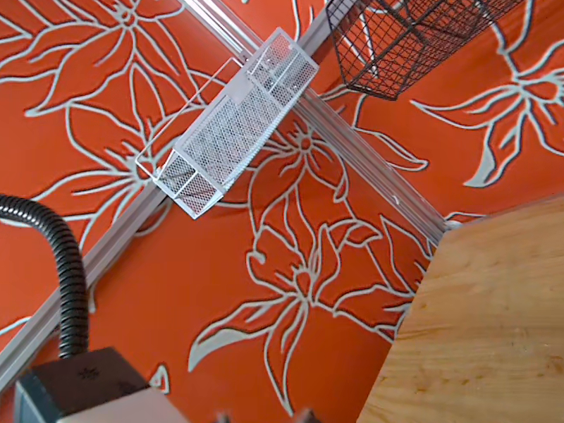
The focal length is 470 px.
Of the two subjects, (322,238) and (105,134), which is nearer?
(105,134)

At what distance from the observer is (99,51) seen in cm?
72.6

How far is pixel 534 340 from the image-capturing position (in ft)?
1.756

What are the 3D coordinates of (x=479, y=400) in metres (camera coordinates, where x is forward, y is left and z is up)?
(0.543, -0.215, -0.192)

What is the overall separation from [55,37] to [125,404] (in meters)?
0.718

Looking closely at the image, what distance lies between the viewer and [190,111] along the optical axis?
764 millimetres

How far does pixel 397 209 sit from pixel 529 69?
35.0 cm

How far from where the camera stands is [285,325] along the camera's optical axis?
746 millimetres

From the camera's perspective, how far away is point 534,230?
2.144ft

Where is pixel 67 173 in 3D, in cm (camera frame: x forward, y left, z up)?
(66.4, 30.8, 5.2)

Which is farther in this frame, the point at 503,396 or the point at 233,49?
the point at 233,49

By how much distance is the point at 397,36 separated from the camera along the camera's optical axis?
606 mm

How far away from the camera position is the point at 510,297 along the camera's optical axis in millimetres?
608

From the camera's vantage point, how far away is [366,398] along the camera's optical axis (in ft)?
2.544

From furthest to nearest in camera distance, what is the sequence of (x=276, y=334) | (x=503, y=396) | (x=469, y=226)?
(x=469, y=226) → (x=276, y=334) → (x=503, y=396)

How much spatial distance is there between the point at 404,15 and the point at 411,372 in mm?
447

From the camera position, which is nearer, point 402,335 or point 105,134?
point 105,134

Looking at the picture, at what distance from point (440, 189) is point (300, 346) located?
1.130 feet

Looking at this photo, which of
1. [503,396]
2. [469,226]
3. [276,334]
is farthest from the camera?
[469,226]

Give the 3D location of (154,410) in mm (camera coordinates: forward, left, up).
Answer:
(127, 34, -48)

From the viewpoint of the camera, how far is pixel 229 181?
2.038 ft

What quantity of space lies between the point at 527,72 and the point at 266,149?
0.401m

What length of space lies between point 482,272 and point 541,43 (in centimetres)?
29.5
